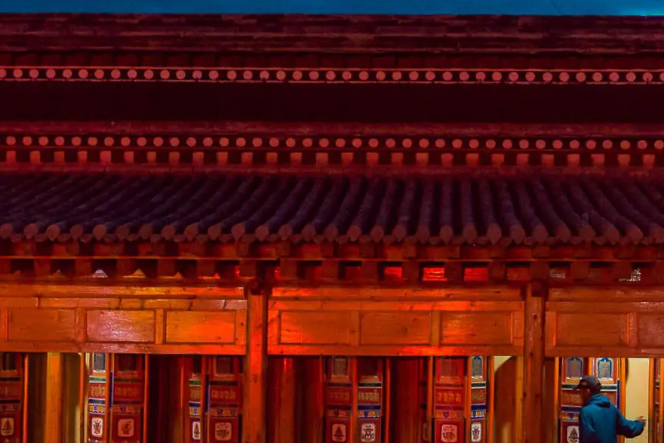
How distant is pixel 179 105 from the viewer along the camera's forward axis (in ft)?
34.2

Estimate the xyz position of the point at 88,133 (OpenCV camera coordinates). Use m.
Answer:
(-2.54, -0.90, 10.20)

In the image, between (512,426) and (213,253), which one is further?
(512,426)

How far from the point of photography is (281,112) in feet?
33.5

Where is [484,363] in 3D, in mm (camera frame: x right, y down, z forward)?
(1738, 1619, 10193)

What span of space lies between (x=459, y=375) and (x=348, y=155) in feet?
9.07

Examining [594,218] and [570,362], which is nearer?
[594,218]

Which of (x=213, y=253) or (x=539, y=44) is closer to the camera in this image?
(x=213, y=253)

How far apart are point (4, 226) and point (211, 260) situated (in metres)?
1.71

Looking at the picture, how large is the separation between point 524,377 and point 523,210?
4.96 ft

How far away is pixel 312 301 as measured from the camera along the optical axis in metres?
8.56

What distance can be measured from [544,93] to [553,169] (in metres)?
0.89

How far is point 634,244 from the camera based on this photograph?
289 inches

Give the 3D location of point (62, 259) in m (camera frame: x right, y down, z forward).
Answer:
(-2.40, 0.37, 8.61)

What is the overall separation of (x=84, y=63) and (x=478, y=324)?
5.30 m

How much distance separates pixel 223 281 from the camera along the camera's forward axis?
339 inches

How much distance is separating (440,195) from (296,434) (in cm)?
351

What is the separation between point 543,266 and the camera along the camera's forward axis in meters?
7.94

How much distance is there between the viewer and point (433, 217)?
7.99 metres

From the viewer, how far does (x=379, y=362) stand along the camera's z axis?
10429 millimetres

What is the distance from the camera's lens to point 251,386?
8.38 m
